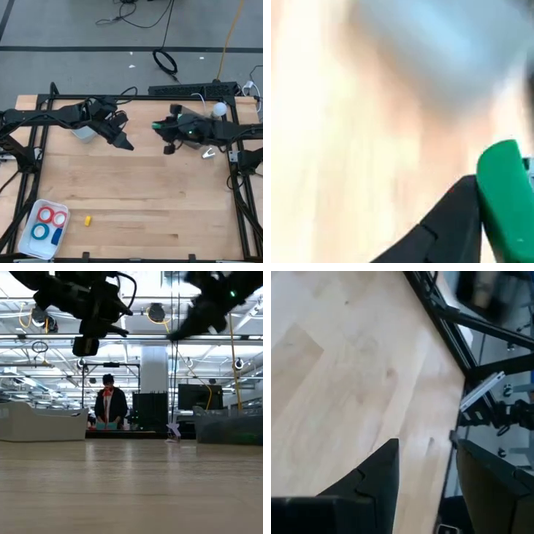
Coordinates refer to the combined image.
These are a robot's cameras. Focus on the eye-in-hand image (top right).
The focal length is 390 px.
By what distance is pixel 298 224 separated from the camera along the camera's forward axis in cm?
30.3

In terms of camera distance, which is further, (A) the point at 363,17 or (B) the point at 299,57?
(A) the point at 363,17

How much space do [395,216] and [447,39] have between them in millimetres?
239

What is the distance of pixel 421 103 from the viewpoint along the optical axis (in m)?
0.41

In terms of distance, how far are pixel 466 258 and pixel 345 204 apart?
0.27 m

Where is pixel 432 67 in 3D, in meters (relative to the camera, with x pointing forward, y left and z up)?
(0.393, -0.031, 0.064)

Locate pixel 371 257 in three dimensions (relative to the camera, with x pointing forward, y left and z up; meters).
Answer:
(0.314, 0.023, -0.097)

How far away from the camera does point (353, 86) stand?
15.20 inches

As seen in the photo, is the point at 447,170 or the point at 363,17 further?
the point at 363,17

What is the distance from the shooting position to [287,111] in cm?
34.4

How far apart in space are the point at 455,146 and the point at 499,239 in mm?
319

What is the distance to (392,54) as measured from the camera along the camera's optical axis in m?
0.42

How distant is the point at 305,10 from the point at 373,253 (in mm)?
243

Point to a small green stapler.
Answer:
[524,175]

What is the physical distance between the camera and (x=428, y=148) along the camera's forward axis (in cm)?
38.8

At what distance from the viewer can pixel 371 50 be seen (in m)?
0.42

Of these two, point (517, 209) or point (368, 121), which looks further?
point (368, 121)

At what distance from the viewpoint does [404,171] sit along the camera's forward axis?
0.36 m
